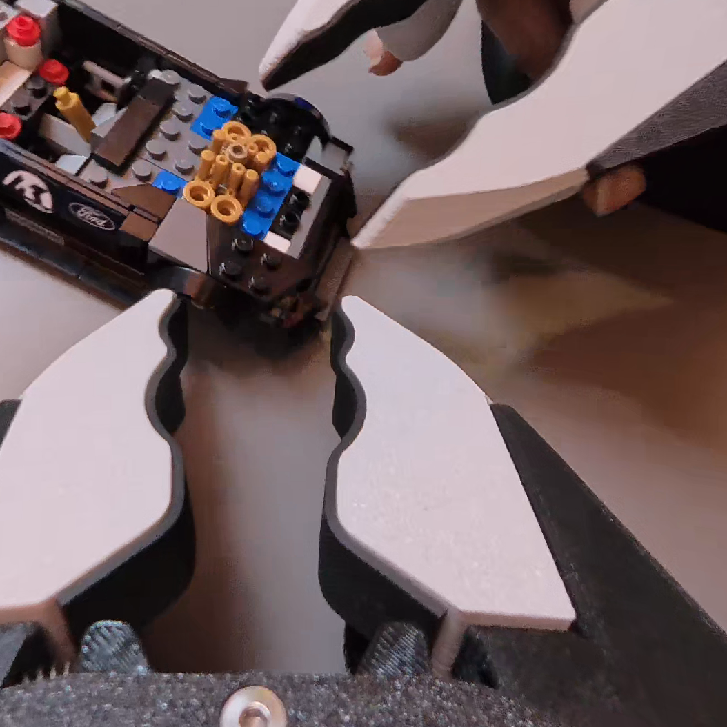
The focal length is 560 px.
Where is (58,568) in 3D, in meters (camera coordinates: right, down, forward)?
(-0.037, 0.024, 0.061)

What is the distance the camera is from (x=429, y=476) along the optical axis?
0.272ft

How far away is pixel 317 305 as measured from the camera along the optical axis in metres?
0.158

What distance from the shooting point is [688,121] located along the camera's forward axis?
0.431 feet

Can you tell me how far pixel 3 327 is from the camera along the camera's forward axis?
0.421 ft

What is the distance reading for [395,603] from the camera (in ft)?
0.228

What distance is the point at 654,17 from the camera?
13.1cm

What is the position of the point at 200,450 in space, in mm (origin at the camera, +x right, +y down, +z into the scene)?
(-45, 23, 142)

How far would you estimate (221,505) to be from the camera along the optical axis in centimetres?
14.0

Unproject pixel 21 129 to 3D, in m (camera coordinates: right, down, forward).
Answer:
(-0.092, -0.062, 0.130)

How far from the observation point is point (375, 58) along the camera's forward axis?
0.627ft

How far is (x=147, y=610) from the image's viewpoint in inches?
2.72
